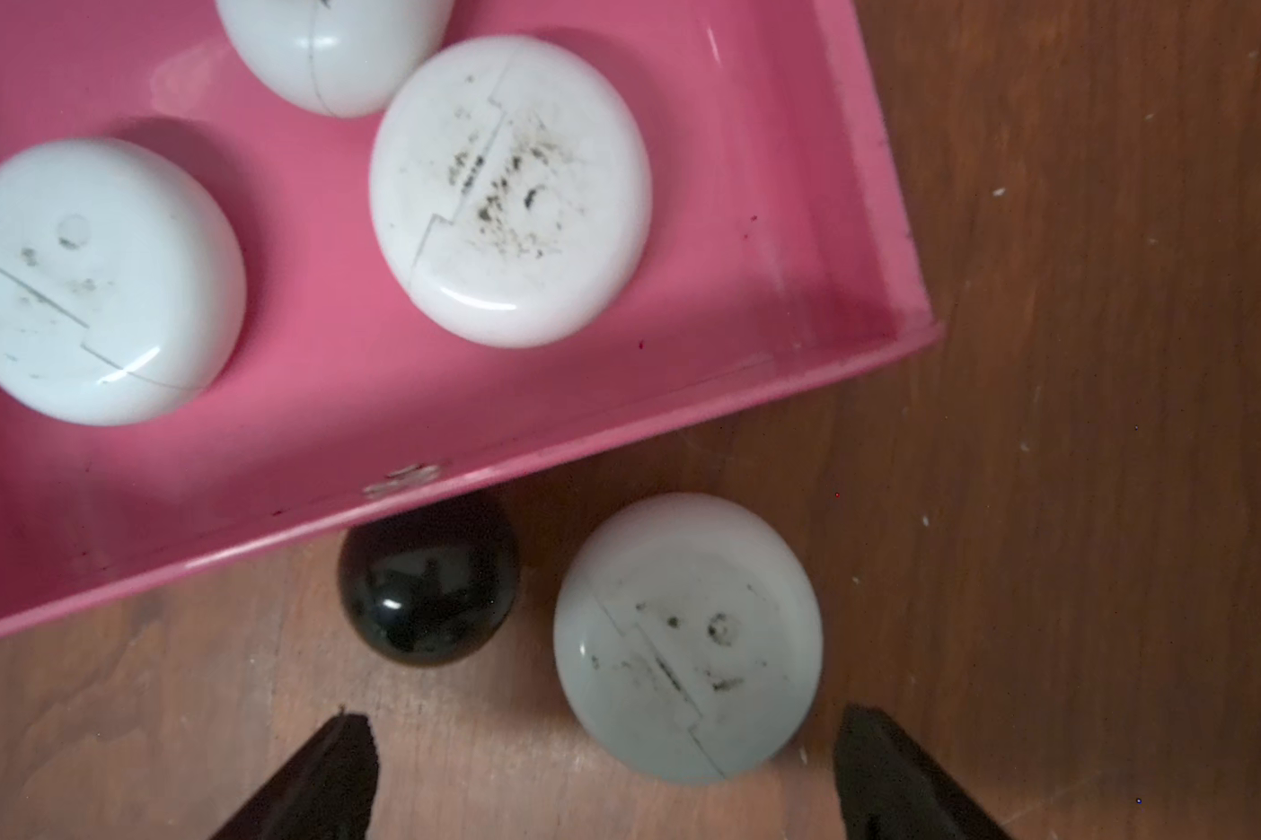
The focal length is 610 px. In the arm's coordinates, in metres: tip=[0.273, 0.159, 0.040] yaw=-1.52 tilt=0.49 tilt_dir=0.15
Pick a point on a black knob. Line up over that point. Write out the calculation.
Black knob: at (426, 564)
Going straight down, the gripper lands at: (623, 713)
Offset right in the image ≈ -0.032 m
Offset up in the image ≈ 0.027 m
Image right, in the arm's axes = (cos(yaw), sin(yaw)) = (cos(-1.52), sin(-1.52)) = (0.051, -0.999)
Image up, in the arm's axes = (-sin(yaw), cos(yaw)) = (0.999, 0.051)
Move = offset right × image right + offset up × image up = -0.032 × (0.051, -0.999) + 0.027 × (0.999, 0.051) = (0.025, 0.033) m
Target = tip + move = (0.273, 0.159) + (0.025, 0.033) = (0.298, 0.192) m
Length of the move = √(0.025² + 0.033²) = 0.041 m
Lined up before the move (within 0.02 m)? 0.041 ≥ 0.02, so no
